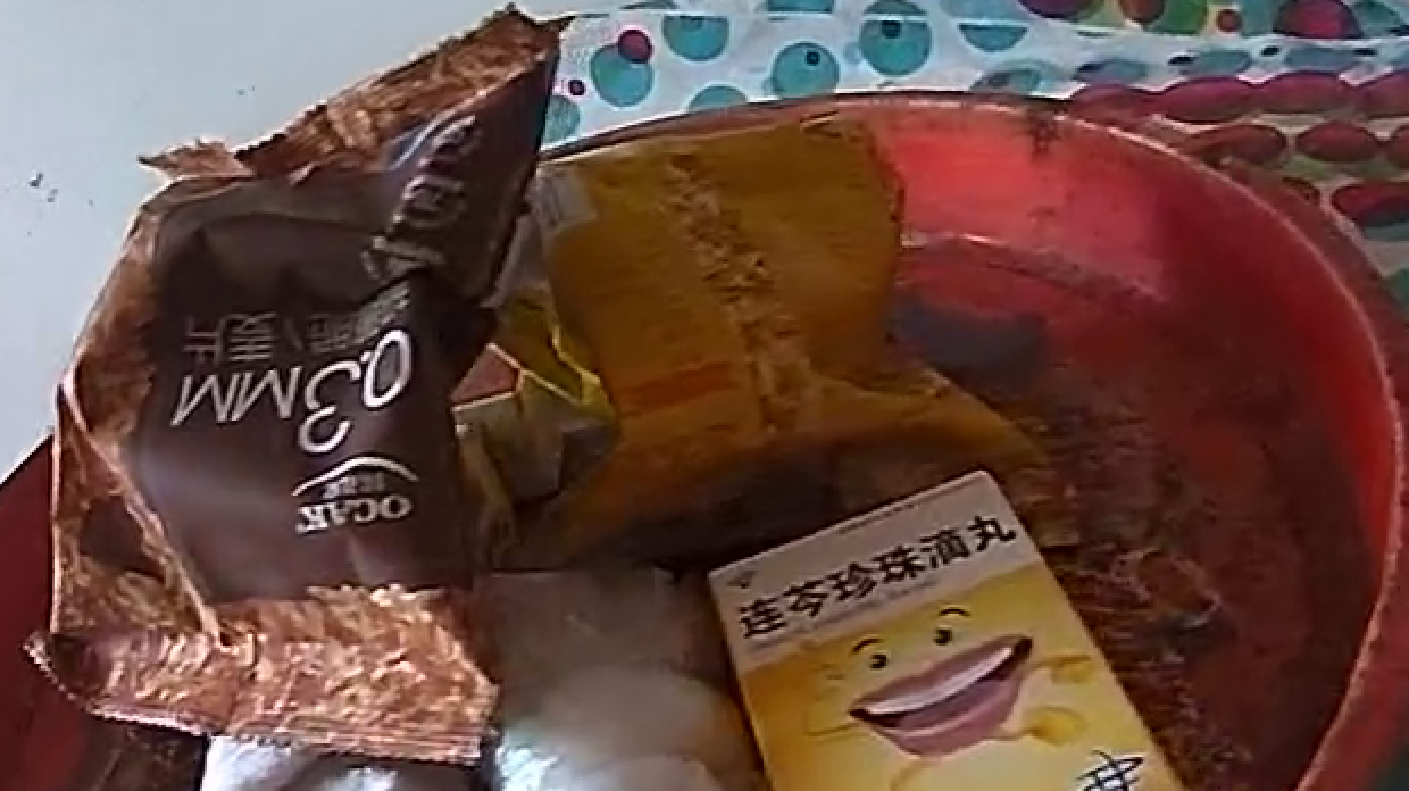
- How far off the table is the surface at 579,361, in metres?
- around 0.060 metres
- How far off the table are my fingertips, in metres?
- around 0.074 metres
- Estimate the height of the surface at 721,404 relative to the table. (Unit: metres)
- around 0.050 metres
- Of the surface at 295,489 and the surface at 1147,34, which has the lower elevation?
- the surface at 1147,34
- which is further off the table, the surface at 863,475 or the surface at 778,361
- the surface at 778,361
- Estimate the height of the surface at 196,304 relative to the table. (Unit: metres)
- around 0.094 metres
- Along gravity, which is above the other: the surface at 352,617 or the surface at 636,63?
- the surface at 352,617
